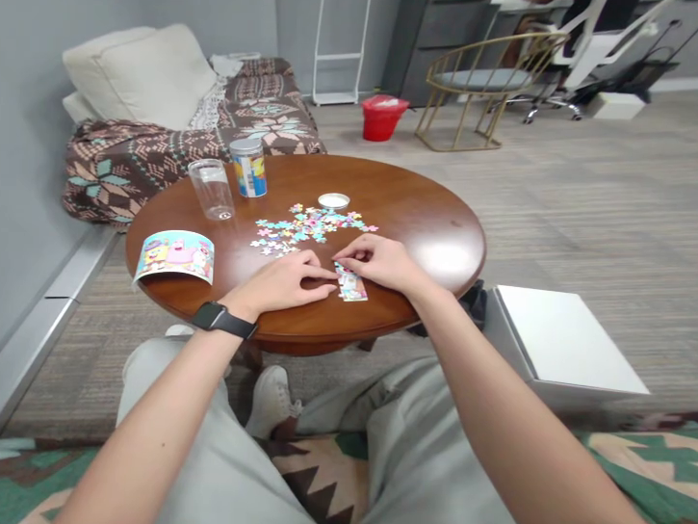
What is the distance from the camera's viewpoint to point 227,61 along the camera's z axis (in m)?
2.161

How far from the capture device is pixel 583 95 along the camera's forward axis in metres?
3.112

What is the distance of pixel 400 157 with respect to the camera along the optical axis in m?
2.027

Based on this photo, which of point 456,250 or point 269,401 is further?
point 269,401

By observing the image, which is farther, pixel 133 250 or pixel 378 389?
pixel 378 389

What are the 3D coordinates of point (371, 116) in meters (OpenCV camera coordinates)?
(0.131, -1.299, 2.111)

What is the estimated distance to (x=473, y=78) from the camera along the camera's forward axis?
1.826 m

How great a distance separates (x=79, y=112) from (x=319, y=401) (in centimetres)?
143.0

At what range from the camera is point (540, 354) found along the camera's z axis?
0.880 m

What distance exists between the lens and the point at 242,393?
0.774 m

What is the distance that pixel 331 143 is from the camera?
88.01 inches

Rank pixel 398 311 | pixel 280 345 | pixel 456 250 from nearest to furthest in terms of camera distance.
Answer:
1. pixel 398 311
2. pixel 456 250
3. pixel 280 345

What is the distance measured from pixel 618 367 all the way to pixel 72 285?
163.7cm

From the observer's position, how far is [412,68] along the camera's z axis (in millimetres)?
2737

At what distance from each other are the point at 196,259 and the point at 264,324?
14.6cm

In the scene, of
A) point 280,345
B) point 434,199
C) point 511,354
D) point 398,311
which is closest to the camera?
point 398,311

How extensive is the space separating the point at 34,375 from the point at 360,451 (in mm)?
951

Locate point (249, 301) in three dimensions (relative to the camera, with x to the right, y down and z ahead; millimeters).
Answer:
(-111, 59, 317)

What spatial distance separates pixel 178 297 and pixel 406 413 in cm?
37.7

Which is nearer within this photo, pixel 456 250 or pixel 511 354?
pixel 456 250

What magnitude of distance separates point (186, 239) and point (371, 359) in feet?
2.382

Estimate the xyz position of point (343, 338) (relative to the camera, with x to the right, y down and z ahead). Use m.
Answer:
(-0.010, 0.121, 0.367)

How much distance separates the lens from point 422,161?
2013mm
